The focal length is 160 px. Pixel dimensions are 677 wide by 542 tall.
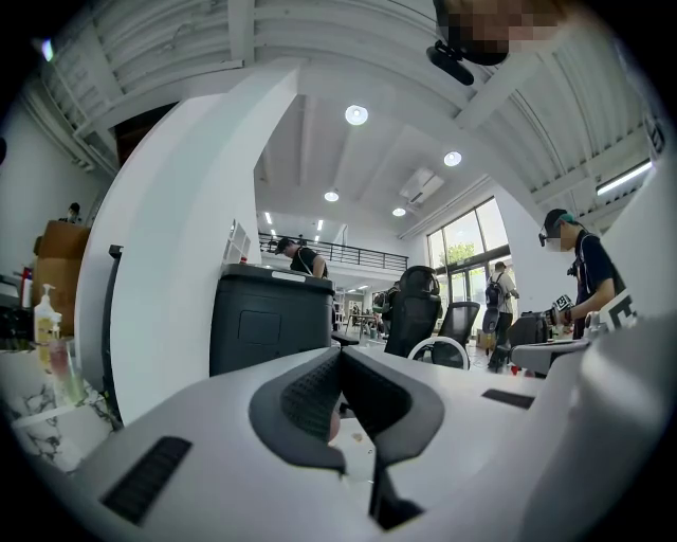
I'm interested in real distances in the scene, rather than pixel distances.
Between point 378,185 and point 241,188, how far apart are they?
561.4 cm

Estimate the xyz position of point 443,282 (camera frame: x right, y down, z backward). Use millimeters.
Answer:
(3724, 406, -5088)

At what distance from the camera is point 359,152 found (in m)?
4.163

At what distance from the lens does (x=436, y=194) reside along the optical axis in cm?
466.2

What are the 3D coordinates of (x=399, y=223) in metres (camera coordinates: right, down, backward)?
(2.632, -2.058, -6.595)

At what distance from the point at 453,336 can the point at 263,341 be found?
129.4 centimetres

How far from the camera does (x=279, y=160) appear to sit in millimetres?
4579

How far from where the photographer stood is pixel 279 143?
4029 mm

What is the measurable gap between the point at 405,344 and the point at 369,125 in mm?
4956

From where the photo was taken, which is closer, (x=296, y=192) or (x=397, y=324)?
(x=397, y=324)

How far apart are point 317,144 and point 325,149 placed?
28.3 centimetres

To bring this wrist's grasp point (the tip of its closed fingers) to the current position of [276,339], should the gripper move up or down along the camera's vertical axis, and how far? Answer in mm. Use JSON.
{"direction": "down", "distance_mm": 211}

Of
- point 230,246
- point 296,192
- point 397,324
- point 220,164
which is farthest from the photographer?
point 296,192

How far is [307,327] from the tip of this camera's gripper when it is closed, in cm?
57.8

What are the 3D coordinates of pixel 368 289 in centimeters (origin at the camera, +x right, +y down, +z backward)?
(123.5, 79.2, -659.8)

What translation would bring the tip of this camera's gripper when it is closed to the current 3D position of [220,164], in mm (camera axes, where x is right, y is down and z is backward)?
(-348, -358, -234)

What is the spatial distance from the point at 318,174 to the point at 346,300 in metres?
4.893

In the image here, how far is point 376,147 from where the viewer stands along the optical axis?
3.899 meters

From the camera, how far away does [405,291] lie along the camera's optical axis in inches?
29.61

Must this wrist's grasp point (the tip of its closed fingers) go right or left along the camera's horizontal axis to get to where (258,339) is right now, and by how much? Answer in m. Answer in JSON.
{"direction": "left", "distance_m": 0.310}

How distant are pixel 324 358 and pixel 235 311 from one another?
1.896ft

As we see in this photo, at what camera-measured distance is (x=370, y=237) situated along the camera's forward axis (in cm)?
644.9

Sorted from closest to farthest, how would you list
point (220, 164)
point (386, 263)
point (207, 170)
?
point (207, 170) → point (220, 164) → point (386, 263)

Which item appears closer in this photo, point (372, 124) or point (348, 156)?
point (372, 124)

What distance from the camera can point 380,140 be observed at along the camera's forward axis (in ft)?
11.960

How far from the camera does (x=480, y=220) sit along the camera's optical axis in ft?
12.670
